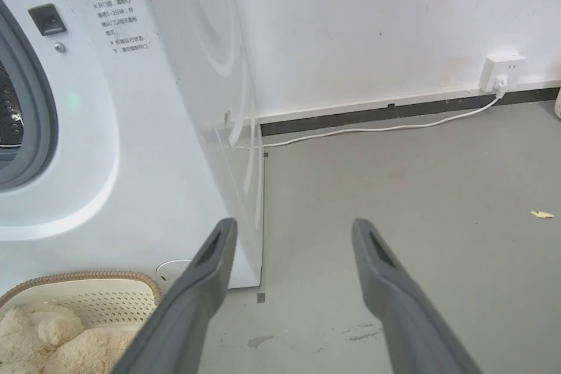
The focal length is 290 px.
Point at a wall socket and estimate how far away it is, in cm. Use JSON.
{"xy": [507, 64], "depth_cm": 74.7}
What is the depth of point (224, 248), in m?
0.10
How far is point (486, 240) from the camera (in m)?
0.58
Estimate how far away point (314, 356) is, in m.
0.48
